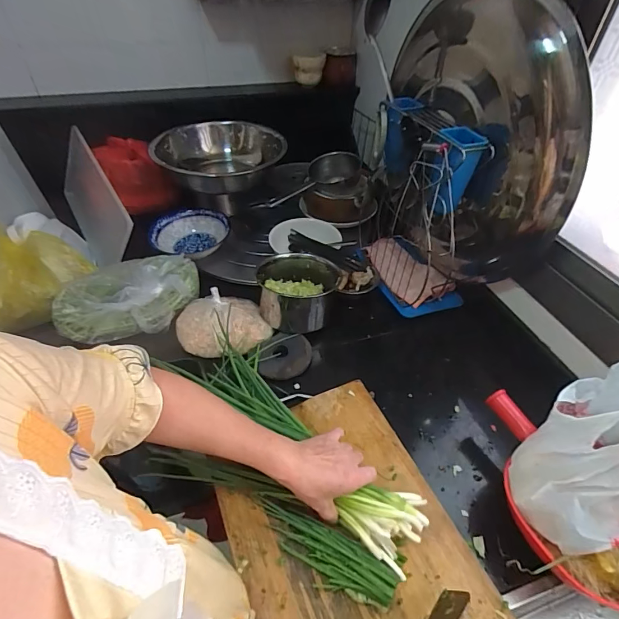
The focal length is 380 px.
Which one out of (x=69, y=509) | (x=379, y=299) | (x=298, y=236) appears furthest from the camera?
(x=298, y=236)

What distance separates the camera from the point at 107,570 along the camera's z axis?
0.756 ft

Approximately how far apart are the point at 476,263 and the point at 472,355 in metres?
0.187

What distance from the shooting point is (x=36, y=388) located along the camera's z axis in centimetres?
25.7

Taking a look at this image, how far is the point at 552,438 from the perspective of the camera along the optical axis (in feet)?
1.584

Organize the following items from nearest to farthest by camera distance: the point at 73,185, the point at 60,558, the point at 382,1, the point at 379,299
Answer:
the point at 60,558, the point at 382,1, the point at 379,299, the point at 73,185

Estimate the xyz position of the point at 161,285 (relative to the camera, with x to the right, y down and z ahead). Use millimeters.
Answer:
(-285, -46, 735)

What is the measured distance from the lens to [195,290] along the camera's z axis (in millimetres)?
834

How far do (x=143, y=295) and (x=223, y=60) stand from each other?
2.633ft

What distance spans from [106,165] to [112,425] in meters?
0.865

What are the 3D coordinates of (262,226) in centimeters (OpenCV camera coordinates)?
(-13.2, -23.2, 106.4)

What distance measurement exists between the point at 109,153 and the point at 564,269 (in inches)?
41.60

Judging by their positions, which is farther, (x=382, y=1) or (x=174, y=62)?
(x=174, y=62)

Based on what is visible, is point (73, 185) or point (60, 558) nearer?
point (60, 558)

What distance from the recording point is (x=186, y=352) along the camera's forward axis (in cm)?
73.8

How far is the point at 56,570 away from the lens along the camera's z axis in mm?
201

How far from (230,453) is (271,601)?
0.191m

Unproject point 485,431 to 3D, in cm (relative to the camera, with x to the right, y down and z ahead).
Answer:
(30.1, 20.8, 65.2)

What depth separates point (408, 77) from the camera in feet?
2.485

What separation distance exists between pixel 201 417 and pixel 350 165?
0.817 m

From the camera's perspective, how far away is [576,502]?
0.449 m

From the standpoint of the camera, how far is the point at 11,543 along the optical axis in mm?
191
